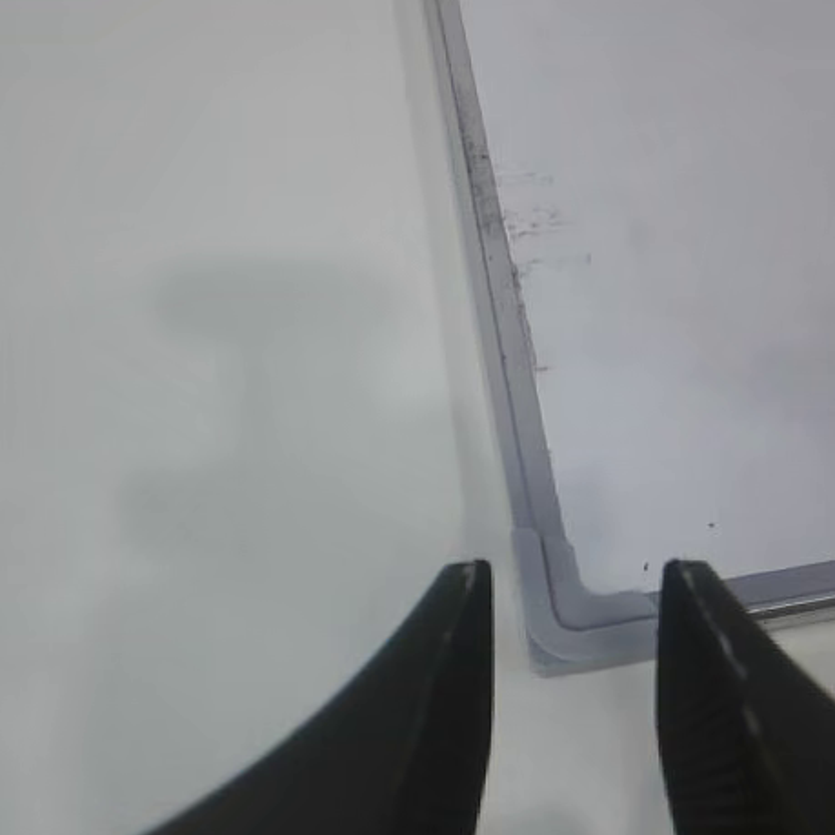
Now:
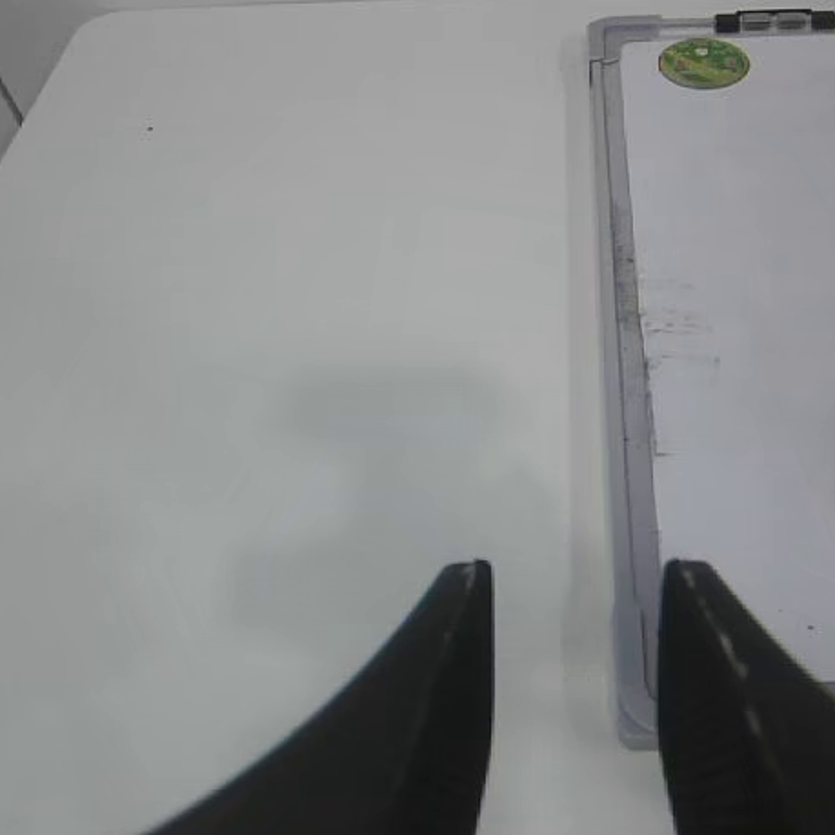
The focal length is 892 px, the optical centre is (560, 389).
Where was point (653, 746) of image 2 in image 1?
[569, 673]
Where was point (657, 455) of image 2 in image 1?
[538, 370]
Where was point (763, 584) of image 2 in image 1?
[661, 489]
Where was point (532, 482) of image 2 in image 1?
[408, 417]
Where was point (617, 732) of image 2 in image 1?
[530, 663]
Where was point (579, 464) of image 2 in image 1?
[457, 390]
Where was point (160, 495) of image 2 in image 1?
out of view
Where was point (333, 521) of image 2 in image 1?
[193, 491]
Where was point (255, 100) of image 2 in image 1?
[26, 12]
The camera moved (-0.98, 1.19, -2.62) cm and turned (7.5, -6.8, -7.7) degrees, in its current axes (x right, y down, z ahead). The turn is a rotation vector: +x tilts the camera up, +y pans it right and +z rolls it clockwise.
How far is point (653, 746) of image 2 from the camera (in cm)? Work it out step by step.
Same point in image 1: (569, 673)
Lens distortion: small
Without the rotation = (569, 673) rotated by (-7.5, 6.8, 7.7) degrees = (630, 816)
Disparity in y = 816 - 746 = 70 px
Pixels from centre = 816 - 389 = 427 px
Depth = (focal length * move down - pixels from centre * move ahead) / disparity = (892 * 1.19 - 427 * (-2.62)) / 70 = (1061.48 - (-1118.74)) / 70 = 2180.22 / 70 = 31.1 cm
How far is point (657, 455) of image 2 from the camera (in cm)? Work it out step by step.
Same point in image 1: (538, 370)
Lens distortion: small
Without the rotation = (538, 370) rotated by (-7.5, 6.8, 7.7) degrees = (639, 491)
Disparity in y = 491 - 455 = 36 px
Pixels from centre = 491 - 389 = 102 px
Depth = (focal length * move down - pixels from centre * move ahead) / disparity = (892 * 1.19 - 102 * (-2.62)) / 36 = (1061.48 - (-267.24)) / 36 = 1328.72 / 36 = 36.9 cm
